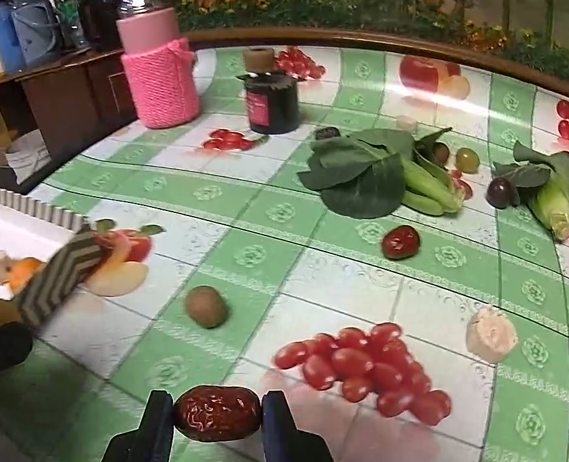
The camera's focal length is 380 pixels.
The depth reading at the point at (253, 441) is 15 centimetres.
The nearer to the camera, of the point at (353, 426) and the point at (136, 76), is the point at (353, 426).
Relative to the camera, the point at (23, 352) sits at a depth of 12 centimetres.
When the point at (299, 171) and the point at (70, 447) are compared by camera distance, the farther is the point at (299, 171).
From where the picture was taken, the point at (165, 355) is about 19 centimetres away.
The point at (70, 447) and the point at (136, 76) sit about 39 centimetres from each other.
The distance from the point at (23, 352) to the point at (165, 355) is 8 centimetres.
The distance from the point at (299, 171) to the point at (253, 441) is 24 centimetres.
